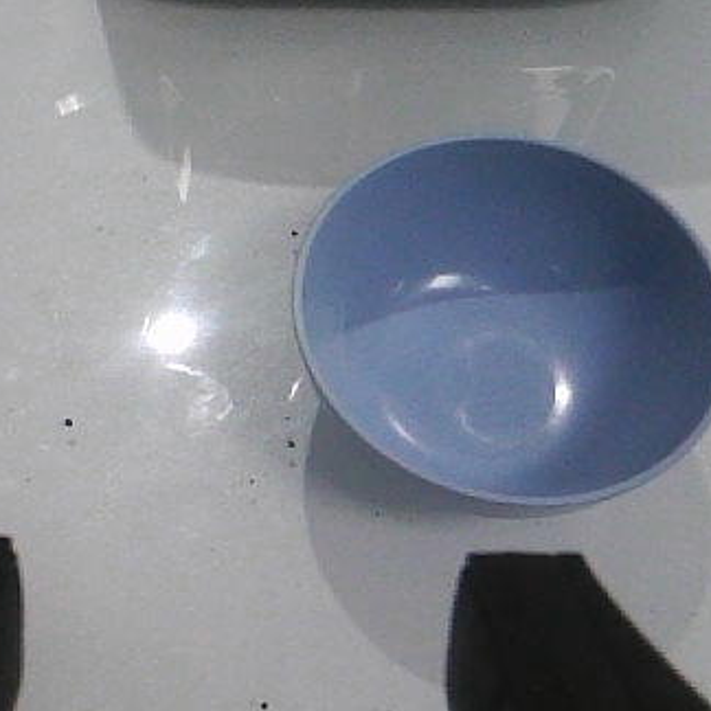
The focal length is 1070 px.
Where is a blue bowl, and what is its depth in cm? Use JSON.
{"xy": [512, 319], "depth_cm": 39.4}
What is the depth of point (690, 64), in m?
0.460
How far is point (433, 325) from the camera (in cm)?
39.4
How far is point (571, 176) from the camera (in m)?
0.369
